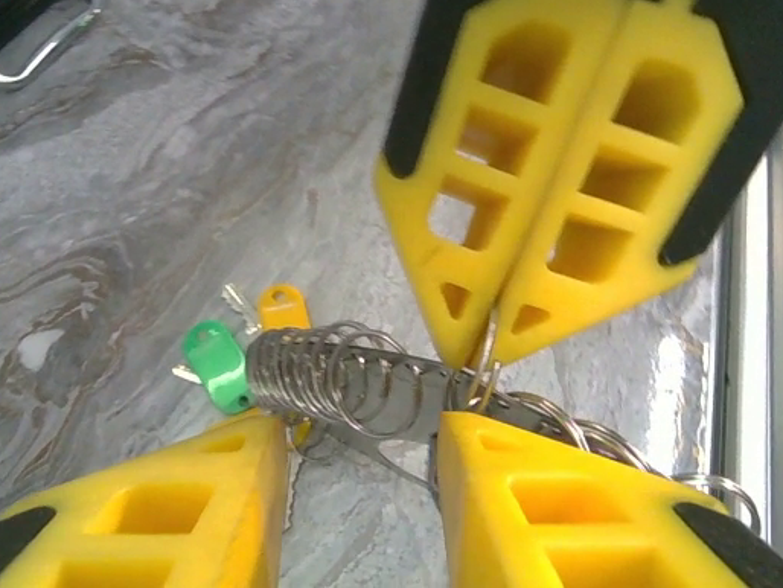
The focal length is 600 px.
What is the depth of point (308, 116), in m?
0.349
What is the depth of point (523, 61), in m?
0.091
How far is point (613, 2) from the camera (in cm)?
7.9
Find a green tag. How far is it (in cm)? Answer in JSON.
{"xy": [212, 352], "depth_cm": 25.2}
